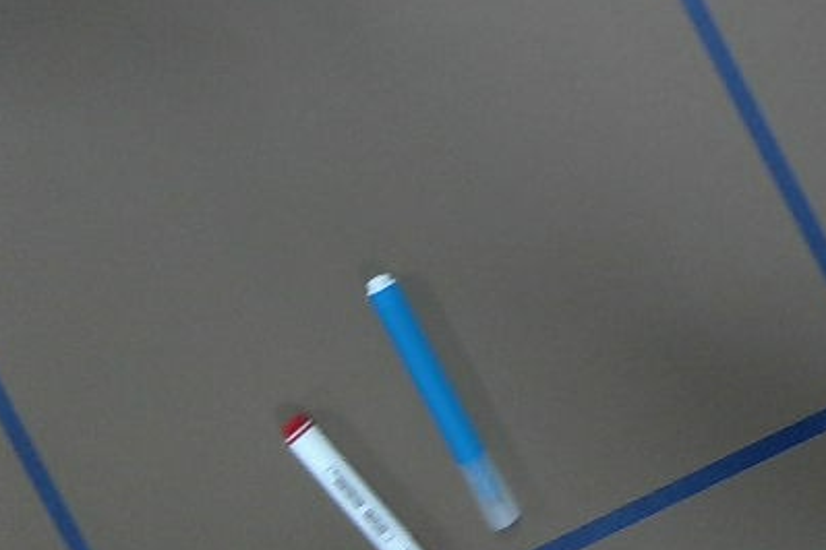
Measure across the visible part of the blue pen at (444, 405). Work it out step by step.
True span ≈ 13.6 cm
Edges: (377, 276), (509, 527)
Span in the image = √((509 - 377)² + (527 - 276)²) = 284 px
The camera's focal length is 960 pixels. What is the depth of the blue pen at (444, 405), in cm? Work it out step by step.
Distance = focal length × true span / span in the image = 960 × 13.6 / 284 = 46.0 cm
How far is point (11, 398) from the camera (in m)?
0.472
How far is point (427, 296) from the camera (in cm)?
46.4
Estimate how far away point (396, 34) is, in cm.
46.6
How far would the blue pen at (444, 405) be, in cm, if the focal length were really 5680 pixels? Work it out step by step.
Distance = focal length × true span / span in the image = 5680 × 13.6 / 284 = 272.0 cm
